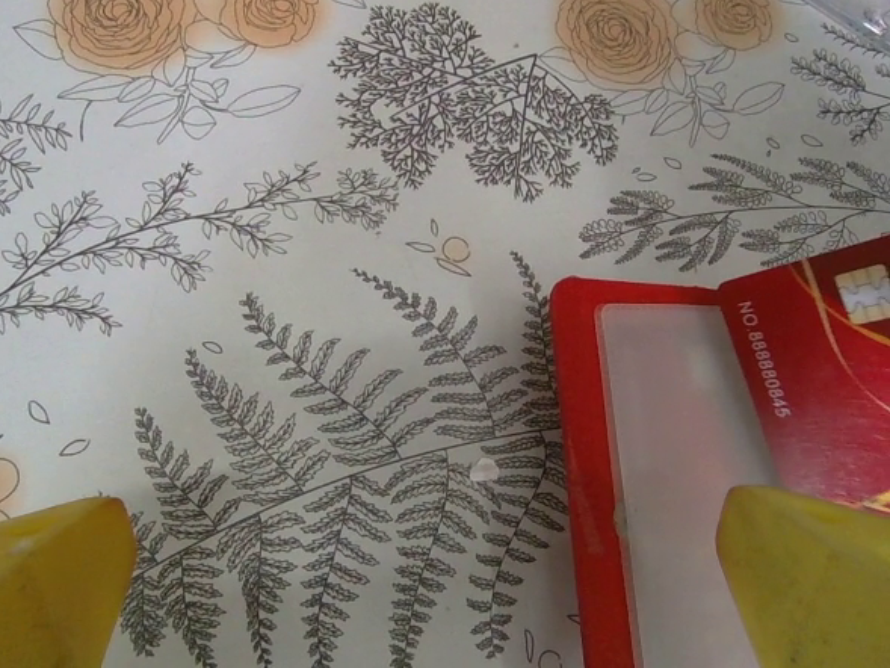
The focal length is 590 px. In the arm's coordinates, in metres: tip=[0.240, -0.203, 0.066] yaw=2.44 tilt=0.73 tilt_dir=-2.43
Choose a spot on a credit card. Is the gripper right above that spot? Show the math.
Credit card: at (816, 381)
Spot straight below the gripper: (393, 503)
Gap right in the picture ≈ 0.088 m
Gap up in the picture ≈ 0.025 m
Picture right, in the arm's axes = (cos(yaw), sin(yaw)) = (cos(2.44), sin(2.44)) = (-0.764, 0.645)
Picture up, in the arm's axes = (-sin(yaw), cos(yaw)) = (-0.645, -0.764)
Move = gap right × picture right + gap up × picture up = 0.088 × (-0.764, 0.645) + 0.025 × (-0.645, -0.764) = (-0.083, 0.038) m
Goal = tip + move = (0.240, -0.203) + (-0.083, 0.038) = (0.157, -0.165) m
Length of the move = √((-0.083)² + 0.038²) = 0.091 m
Lined up (within 0.02 m)? 0.091 ≥ 0.02, so no
